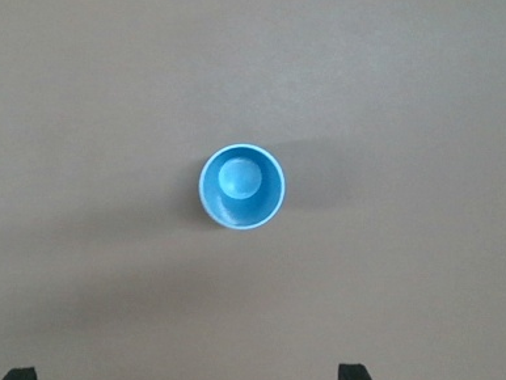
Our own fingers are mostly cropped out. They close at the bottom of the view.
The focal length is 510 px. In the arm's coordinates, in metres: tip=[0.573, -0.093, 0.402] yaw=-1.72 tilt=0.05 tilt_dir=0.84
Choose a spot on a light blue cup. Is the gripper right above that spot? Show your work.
Light blue cup: pixel (243, 181)
Going straight down, the gripper lands at: (223, 216)
Gap right in the image ≈ 0.021 m
Gap up in the image ≈ 0.033 m
Image right, in the arm's axes = (cos(yaw), sin(yaw)) = (cos(-1.72), sin(-1.72)) = (-0.149, -0.989)
Image up, in the arm's axes = (-sin(yaw), cos(yaw)) = (0.989, -0.149)
Move = gap right · image right + gap up · image up = 0.021 · (-0.149, -0.989) + 0.033 · (0.989, -0.149) = (0.030, -0.026) m
New position = tip + move = (0.573, -0.093) + (0.030, -0.026) = (0.603, -0.119) m
Length of the move = √(0.030² + (-0.026)²) = 0.040 m
Lined up (within 0.02 m)? 0.040 ≥ 0.02, so no
